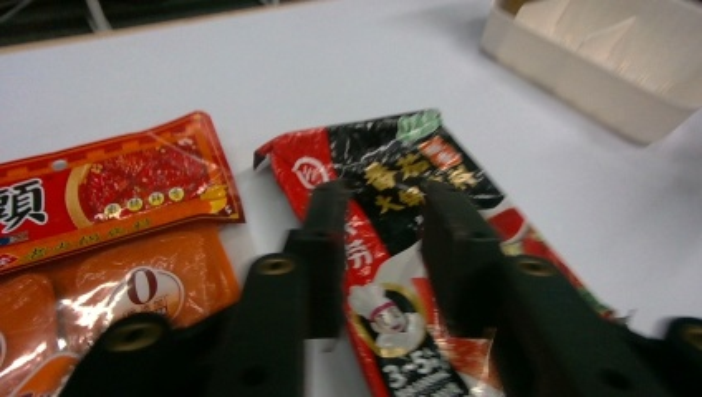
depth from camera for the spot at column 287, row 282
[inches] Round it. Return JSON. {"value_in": 3}
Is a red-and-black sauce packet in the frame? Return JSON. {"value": true}
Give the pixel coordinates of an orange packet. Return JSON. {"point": [125, 290]}
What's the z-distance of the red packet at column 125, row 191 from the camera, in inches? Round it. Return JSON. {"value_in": 9}
